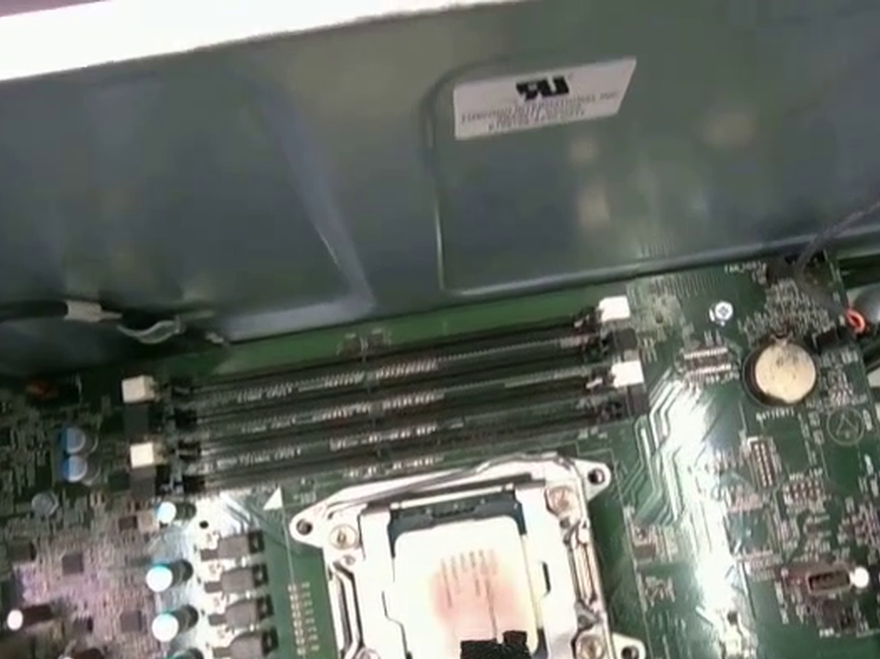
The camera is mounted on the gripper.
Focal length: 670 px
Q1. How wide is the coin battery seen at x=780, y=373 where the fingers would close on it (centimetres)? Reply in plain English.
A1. The coin battery seen at x=780, y=373 is approximately 2.3 cm in width.

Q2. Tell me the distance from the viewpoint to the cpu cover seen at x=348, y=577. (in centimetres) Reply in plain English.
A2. The cpu cover seen at x=348, y=577 lies at roughly 20.4 cm from the camera.

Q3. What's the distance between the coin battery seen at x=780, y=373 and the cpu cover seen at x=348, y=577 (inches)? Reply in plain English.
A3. The distance of the coin battery seen at x=780, y=373 from the cpu cover seen at x=348, y=577 is about 6.0 in.

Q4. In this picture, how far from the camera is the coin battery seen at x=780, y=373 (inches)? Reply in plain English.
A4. The coin battery seen at x=780, y=373 sits 8.4 in from the camera.

